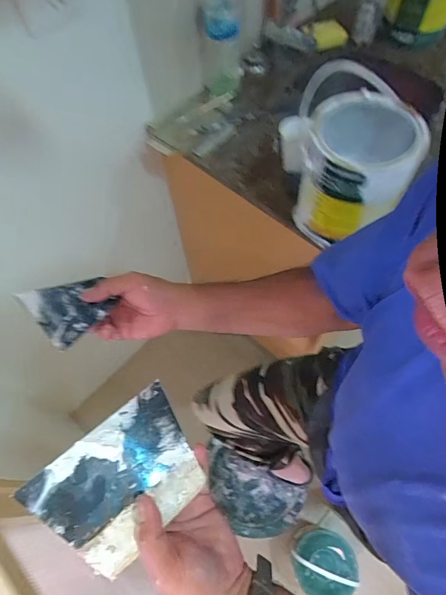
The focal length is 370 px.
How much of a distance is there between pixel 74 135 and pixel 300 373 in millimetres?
770

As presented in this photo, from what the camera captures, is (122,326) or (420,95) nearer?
(122,326)

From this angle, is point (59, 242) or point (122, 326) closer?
point (122, 326)

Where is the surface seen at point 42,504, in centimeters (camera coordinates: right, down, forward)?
(-14.6, 16.7, 29.9)

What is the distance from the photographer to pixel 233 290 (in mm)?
451

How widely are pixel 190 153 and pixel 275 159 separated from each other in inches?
7.41

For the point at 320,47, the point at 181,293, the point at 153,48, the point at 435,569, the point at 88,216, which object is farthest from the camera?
the point at 320,47

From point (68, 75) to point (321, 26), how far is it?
2.267 feet

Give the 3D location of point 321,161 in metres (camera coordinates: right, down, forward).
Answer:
(0.145, -0.199, 0.544)

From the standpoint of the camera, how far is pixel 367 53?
1.03 metres

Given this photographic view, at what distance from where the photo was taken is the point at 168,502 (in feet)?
1.05

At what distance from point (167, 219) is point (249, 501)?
80.0cm

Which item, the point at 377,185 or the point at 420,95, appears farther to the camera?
the point at 420,95

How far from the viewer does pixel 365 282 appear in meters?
0.41

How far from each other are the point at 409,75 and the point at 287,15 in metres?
0.39

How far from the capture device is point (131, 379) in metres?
1.33

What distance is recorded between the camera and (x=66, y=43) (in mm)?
702

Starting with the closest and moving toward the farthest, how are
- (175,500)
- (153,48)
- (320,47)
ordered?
(175,500) < (153,48) < (320,47)

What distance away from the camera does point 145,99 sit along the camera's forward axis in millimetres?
934

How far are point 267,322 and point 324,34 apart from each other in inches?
38.24

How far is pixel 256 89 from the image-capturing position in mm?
955

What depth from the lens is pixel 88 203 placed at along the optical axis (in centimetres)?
91.2

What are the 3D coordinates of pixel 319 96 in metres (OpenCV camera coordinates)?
(0.153, -0.317, 0.586)
